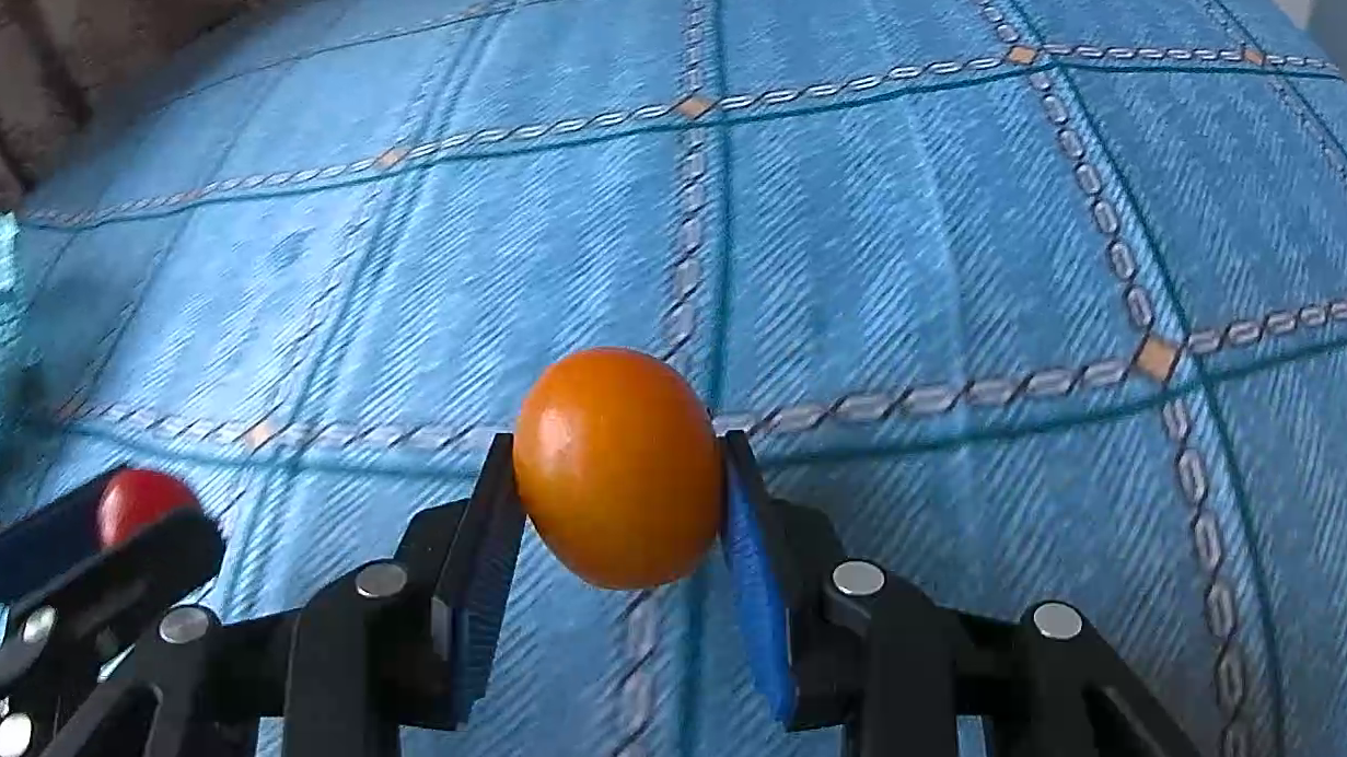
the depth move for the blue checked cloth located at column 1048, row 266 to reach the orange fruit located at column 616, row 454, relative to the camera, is closer
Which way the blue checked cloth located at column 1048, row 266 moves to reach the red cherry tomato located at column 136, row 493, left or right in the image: left.
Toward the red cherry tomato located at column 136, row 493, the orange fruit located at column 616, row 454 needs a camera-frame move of 10.4 centimetres to the left, 2.0 centimetres down and 1.4 centimetres forward.
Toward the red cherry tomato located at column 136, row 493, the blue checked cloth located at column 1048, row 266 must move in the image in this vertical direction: down.
